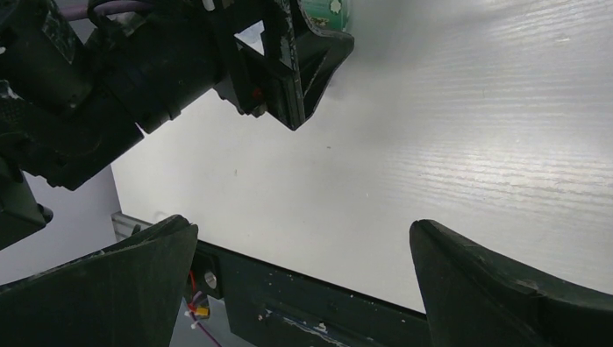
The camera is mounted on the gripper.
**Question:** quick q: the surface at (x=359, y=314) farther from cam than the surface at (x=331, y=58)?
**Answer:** Yes

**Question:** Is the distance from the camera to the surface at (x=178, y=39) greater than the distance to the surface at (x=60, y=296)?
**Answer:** Yes

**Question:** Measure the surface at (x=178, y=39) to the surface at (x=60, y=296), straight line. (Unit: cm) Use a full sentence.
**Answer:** The surface at (x=178, y=39) and the surface at (x=60, y=296) sit about 15.6 centimeters from each other.

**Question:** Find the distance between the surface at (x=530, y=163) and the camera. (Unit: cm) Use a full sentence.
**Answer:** The depth of the surface at (x=530, y=163) is 24.2 centimeters.

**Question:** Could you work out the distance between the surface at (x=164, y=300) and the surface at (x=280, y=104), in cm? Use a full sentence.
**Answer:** A string stretched from the surface at (x=164, y=300) to the surface at (x=280, y=104) would measure 14.6 centimeters.

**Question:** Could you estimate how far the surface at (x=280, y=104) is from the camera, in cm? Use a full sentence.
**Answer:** The image puts the surface at (x=280, y=104) at a depth of 23.6 centimeters.

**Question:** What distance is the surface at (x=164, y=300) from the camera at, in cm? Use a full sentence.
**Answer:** The camera is separated from the surface at (x=164, y=300) by 11.8 centimeters.

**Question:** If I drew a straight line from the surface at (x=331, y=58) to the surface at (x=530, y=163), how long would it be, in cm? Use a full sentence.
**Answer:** The distance separating the surface at (x=331, y=58) and the surface at (x=530, y=163) is roughly 14.7 centimeters.

